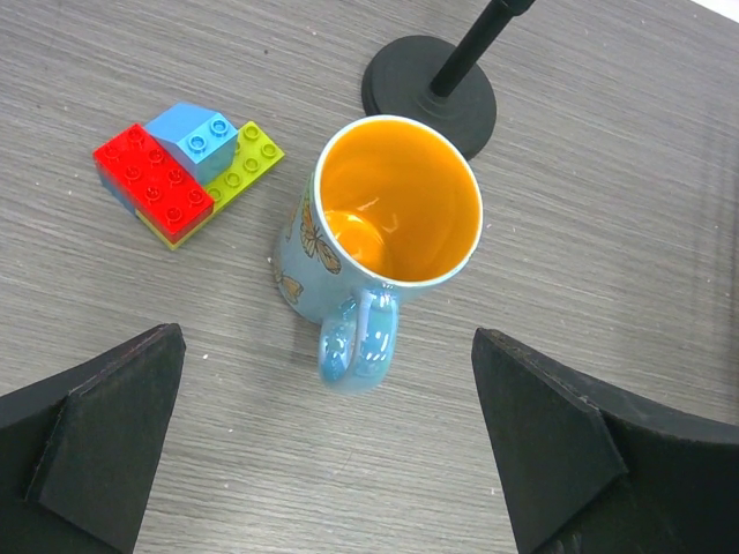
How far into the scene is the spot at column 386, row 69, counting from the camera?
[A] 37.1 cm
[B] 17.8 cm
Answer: [A]
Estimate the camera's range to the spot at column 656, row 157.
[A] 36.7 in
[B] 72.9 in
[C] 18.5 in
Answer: [C]
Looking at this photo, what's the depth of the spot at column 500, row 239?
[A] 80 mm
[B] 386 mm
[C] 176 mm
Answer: [B]
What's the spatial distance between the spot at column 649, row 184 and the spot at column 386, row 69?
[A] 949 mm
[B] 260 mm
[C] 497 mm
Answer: [B]
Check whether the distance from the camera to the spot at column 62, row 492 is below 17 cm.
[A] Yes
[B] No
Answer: [A]
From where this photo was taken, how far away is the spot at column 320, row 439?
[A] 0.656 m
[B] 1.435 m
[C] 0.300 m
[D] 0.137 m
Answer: [C]
